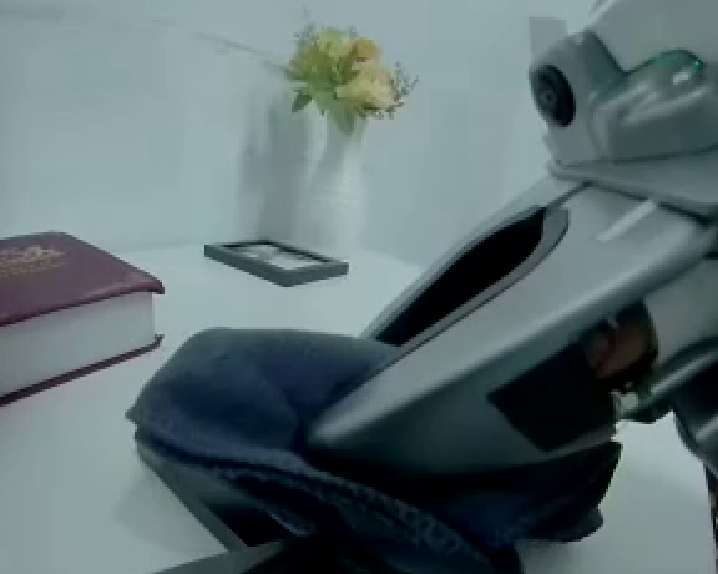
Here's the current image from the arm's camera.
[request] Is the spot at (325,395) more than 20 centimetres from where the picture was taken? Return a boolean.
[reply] False
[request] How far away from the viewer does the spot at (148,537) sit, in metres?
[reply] 0.101 metres.
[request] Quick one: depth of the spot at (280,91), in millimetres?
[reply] 570 millimetres.
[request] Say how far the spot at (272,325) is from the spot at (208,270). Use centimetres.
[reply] 15.8 centimetres.
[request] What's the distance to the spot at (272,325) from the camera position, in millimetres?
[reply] 296 millimetres.
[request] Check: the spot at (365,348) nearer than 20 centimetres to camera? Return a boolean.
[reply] True
